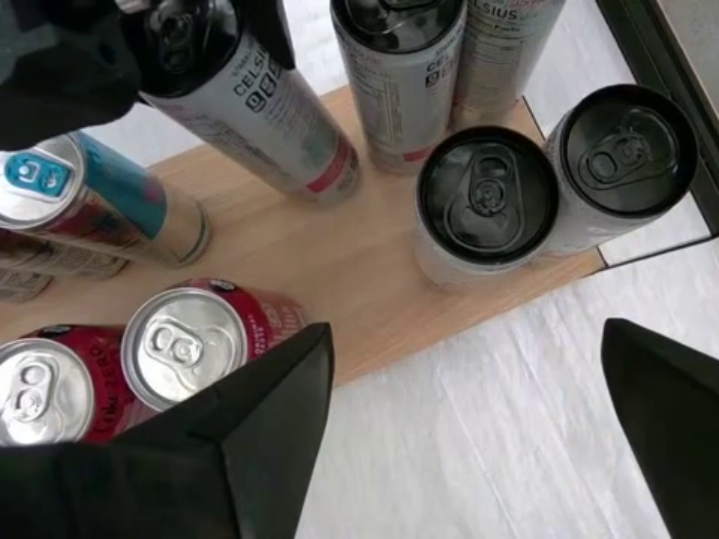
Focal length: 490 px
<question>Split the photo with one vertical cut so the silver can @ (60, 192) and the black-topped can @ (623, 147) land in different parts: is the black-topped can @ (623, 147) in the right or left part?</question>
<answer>right</answer>
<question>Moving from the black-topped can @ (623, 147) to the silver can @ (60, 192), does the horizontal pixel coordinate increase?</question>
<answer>no</answer>
